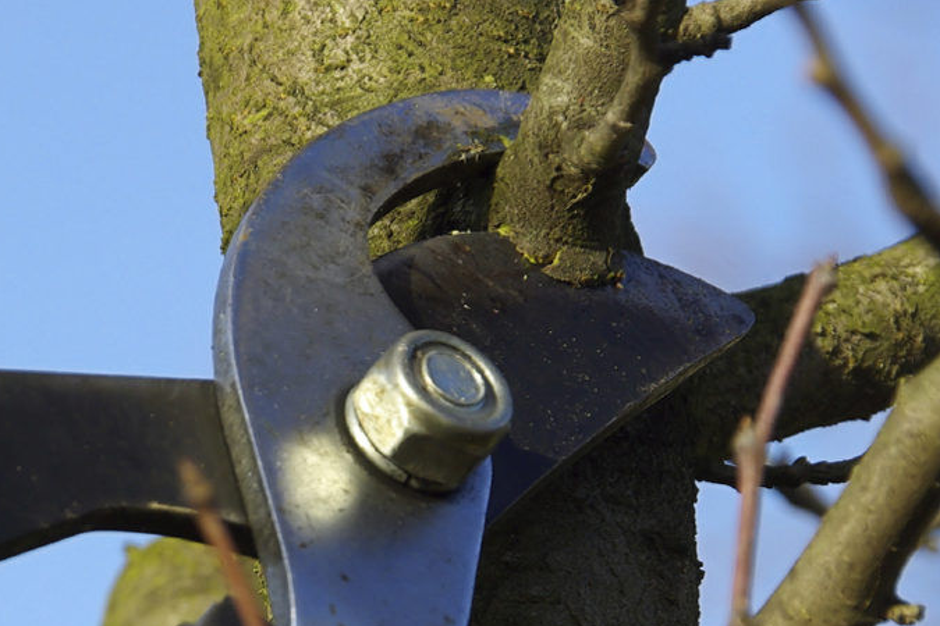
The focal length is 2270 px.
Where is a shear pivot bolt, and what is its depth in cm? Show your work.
Location: (429, 411)
Edge pixels: (359, 448), (497, 372)
Span in pixels = sqrt((497 - 359)^2 + (448 - 372)^2) = 158 px
Real span ≈ 2.8 cm
Depth = focal length * real span / span in pixels = 2270 * 2.8 / 158 = 40.2 cm
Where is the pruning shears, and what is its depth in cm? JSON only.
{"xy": [354, 391], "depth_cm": 41.0}
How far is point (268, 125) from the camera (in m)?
0.476
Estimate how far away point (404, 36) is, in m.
0.477
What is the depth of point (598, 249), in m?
0.456
